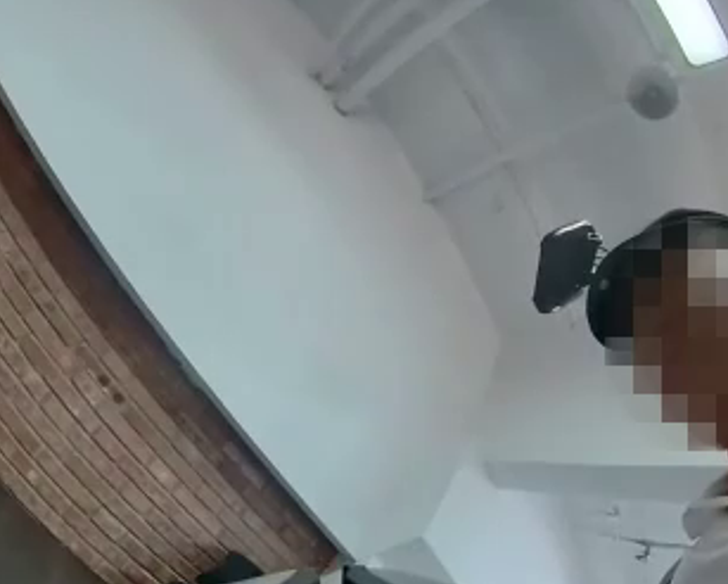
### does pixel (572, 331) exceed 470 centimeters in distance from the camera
nope

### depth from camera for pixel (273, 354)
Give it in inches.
47.4 inches

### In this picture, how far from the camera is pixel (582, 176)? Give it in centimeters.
174.0 centimeters

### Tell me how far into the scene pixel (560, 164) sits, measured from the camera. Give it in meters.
1.774 meters

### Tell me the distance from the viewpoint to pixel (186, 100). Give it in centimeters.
129.0 centimeters

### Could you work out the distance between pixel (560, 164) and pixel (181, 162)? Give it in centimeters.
171.4 centimeters

